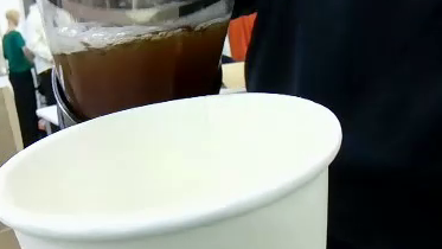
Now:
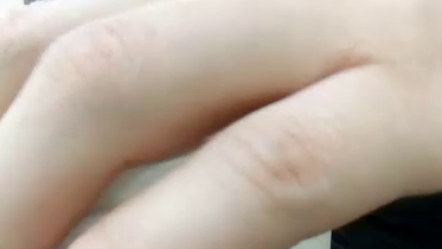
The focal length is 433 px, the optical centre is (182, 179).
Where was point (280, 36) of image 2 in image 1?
moved
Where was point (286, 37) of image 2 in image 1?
moved
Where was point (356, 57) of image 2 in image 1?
moved
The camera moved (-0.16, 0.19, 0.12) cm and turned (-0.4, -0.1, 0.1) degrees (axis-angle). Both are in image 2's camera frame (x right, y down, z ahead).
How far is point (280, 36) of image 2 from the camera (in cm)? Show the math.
Same point in image 1: it moved, so can't triangulate
Depth by eye ≈ 6.5 cm
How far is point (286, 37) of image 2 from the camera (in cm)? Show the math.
Same point in image 1: it moved, so can't triangulate
Depth by eye ≈ 6.4 cm
